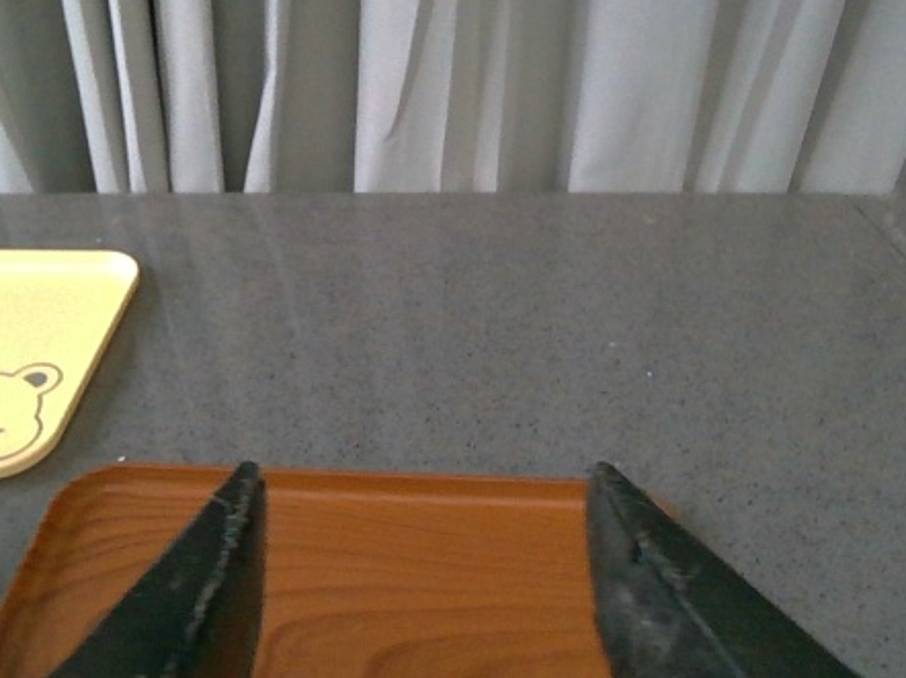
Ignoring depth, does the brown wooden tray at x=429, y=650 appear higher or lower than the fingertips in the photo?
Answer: The brown wooden tray at x=429, y=650 is lower in the photo.
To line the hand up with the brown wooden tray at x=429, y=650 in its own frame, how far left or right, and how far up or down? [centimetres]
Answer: The gripper should go 2.1 cm right and 22.8 cm down.
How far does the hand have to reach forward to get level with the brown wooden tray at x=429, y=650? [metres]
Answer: About 0.147 m.
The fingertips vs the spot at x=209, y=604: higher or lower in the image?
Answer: The fingertips are higher in the image.
